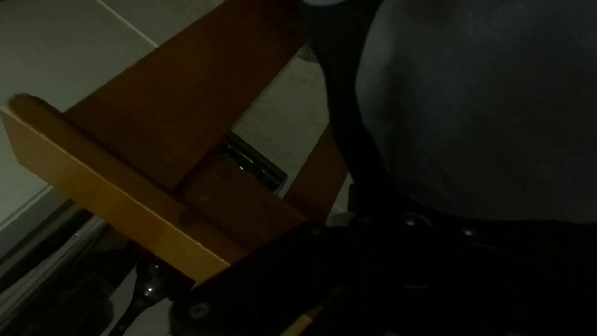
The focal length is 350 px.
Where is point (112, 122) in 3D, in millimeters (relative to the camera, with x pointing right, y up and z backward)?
(-110, 27, -208)

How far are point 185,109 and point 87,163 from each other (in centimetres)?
7.4

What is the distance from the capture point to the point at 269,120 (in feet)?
4.946

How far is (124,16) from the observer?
1184 millimetres

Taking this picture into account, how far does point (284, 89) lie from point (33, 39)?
2.618ft

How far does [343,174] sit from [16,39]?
1191mm

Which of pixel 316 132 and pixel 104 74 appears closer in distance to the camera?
pixel 104 74

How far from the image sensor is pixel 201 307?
0.279 ft

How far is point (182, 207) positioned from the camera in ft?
0.647

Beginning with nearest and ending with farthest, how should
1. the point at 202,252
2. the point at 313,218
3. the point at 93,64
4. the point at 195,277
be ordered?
the point at 202,252, the point at 195,277, the point at 313,218, the point at 93,64

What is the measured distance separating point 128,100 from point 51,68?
1.079 metres

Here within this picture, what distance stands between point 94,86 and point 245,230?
109.9cm

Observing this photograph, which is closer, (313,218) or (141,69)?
(141,69)

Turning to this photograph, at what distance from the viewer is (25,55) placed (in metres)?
1.033

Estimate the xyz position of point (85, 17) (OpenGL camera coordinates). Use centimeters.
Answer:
(-68.5, 48.6, -113.2)

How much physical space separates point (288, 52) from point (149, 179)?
182 mm

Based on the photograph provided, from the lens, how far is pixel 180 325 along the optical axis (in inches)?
3.11

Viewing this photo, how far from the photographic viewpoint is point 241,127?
1619mm

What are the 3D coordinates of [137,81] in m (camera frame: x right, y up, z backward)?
(-0.105, 0.056, -0.227)

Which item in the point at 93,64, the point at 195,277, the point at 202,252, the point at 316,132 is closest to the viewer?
the point at 202,252

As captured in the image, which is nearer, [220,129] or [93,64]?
[220,129]

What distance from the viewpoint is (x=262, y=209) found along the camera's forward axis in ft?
0.781

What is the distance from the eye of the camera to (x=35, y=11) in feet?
3.522
